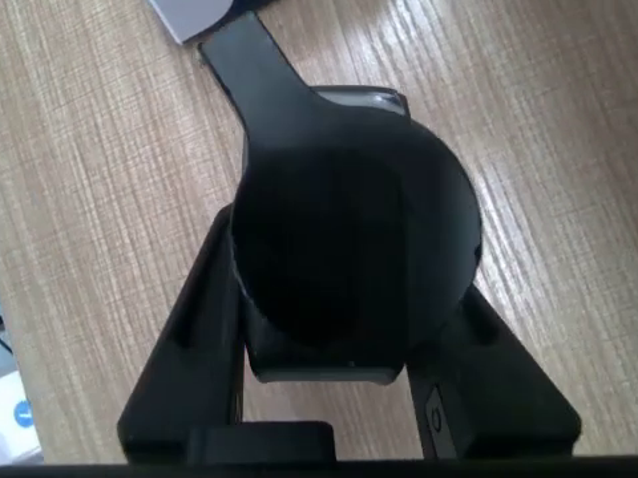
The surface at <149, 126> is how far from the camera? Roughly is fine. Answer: ~8 in
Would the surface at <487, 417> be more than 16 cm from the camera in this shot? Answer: No
